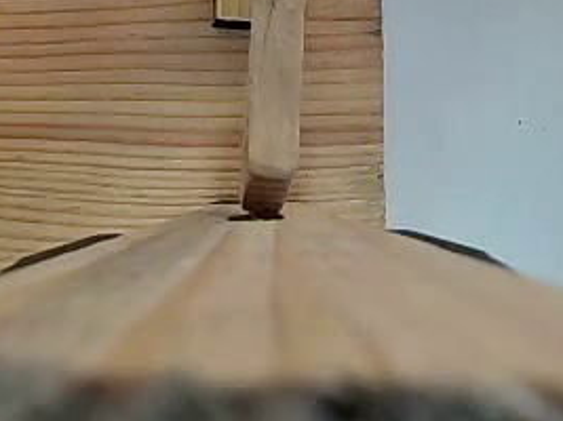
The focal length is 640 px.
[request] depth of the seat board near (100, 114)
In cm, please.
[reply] Roughly 20.4 cm.
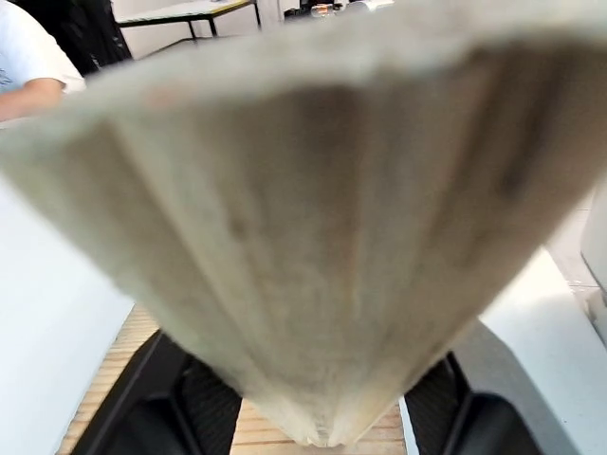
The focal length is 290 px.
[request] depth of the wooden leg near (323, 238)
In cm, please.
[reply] Roughly 4.2 cm.
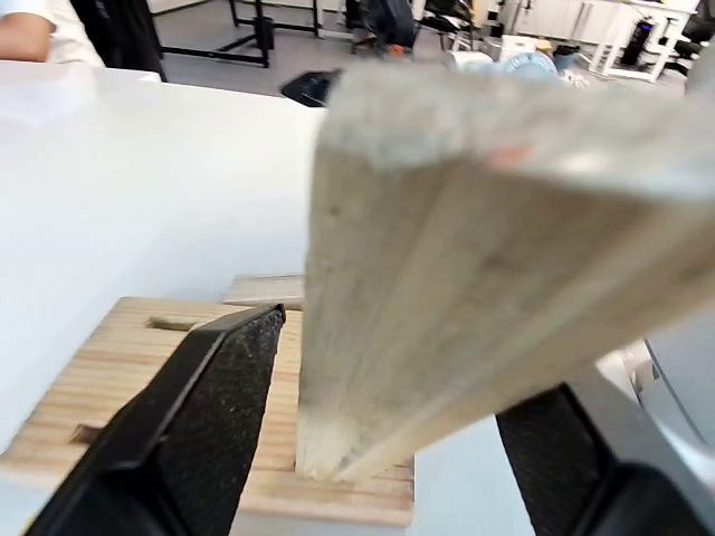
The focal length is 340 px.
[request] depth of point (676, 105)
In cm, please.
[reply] Roughly 4.4 cm.
